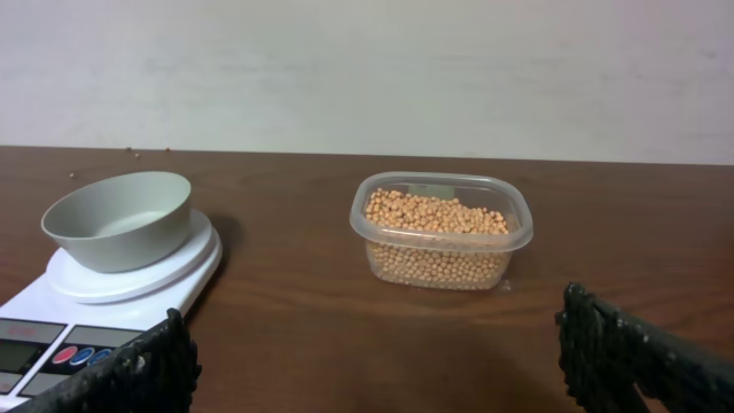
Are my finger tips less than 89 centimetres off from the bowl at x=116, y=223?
Yes

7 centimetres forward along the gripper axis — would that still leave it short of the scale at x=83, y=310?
Yes

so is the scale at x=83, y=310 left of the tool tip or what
Yes

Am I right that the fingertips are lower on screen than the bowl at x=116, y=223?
Yes

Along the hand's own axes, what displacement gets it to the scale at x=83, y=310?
23.3 centimetres to the left, 13.5 centimetres down and 16.8 centimetres forward

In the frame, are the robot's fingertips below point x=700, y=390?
No

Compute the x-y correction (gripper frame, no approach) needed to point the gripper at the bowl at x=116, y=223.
25.6 centimetres to the left and 10.4 centimetres down

